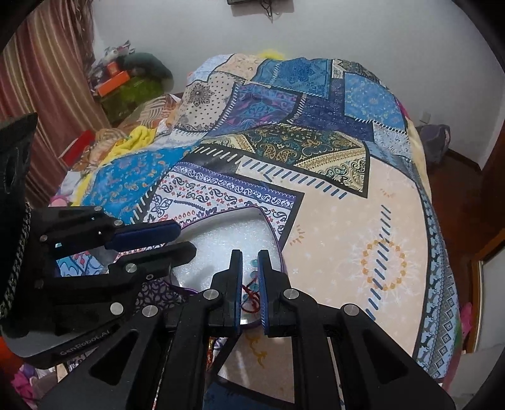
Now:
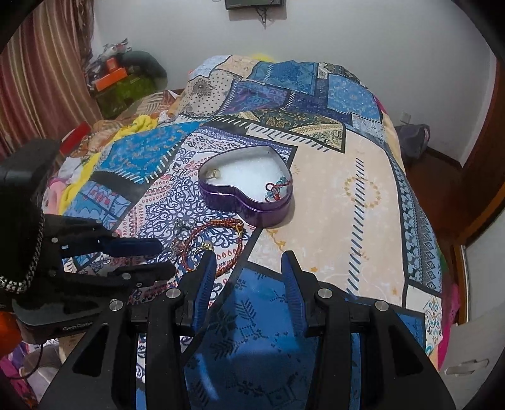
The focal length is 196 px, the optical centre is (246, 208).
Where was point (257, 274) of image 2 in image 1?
[227, 391]
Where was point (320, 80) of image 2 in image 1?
[334, 80]
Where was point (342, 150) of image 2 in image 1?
[365, 194]
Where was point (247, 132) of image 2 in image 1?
[237, 171]
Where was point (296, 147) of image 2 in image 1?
[301, 195]
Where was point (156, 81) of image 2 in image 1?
[163, 83]
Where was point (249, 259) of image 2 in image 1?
[219, 373]
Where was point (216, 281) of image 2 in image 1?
hidden
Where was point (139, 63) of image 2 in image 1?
[143, 65]
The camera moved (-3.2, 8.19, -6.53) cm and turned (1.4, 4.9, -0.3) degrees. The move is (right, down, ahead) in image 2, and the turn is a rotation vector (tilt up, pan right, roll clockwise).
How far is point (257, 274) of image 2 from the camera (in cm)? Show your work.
Same point in image 1: (227, 391)
Lens distortion: too large to triangulate
Depth ≈ 15.6 cm
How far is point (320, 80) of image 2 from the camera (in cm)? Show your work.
Same point in image 1: (334, 80)
Lens distortion: too large to triangulate
Depth ≈ 57.3 cm
